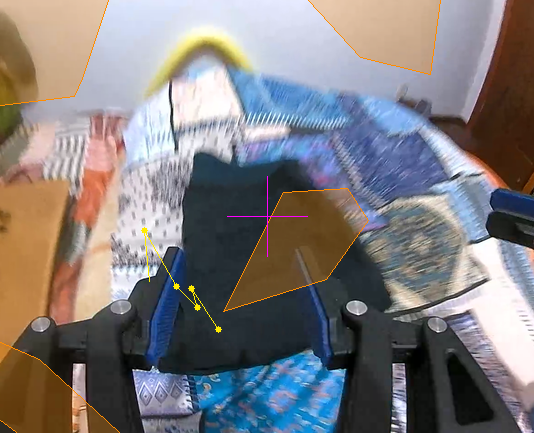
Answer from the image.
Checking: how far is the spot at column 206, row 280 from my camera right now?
33.4 centimetres.
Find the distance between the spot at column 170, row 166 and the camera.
44.3 centimetres.
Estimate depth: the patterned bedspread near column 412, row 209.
39.2 centimetres.
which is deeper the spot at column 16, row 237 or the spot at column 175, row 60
The spot at column 175, row 60.
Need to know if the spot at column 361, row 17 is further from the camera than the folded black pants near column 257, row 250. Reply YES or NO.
YES.
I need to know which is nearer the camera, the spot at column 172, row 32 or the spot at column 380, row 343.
The spot at column 380, row 343.
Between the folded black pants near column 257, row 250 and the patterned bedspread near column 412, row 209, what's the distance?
24.4 centimetres.
